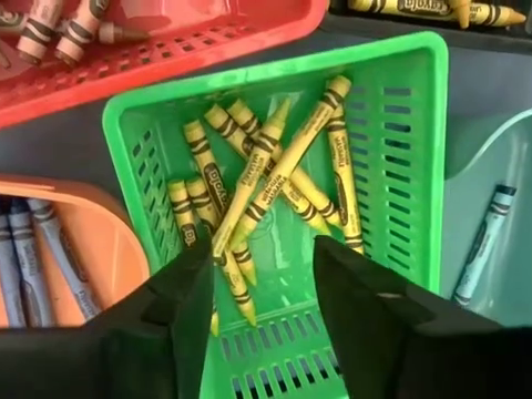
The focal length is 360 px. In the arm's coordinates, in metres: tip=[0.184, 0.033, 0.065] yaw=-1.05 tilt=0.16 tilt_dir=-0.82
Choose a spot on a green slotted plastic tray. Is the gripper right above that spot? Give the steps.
Green slotted plastic tray: at (407, 145)
Going straight down, the gripper lands at: (228, 195)
Error right in the picture ≈ 0.065 m
Error up in the picture ≈ 0.027 m
Picture right, in the arm's axes = (cos(yaw), sin(yaw)) = (cos(-1.05), sin(-1.05)) = (0.498, -0.867)
Picture up, in the arm's axes = (-sin(yaw), cos(yaw)) = (0.867, 0.498)
Move = error right × picture right + error up × picture up = 0.065 × (0.498, -0.867) + 0.027 × (0.867, 0.498) = (0.056, -0.043) m
New position = tip + move = (0.184, 0.033) + (0.056, -0.043) = (0.240, -0.010) m
Distance to move = √(0.056² + (-0.043)²) = 0.071 m
Lined up (within 0.02 m)? 0.071 ≥ 0.02, so no
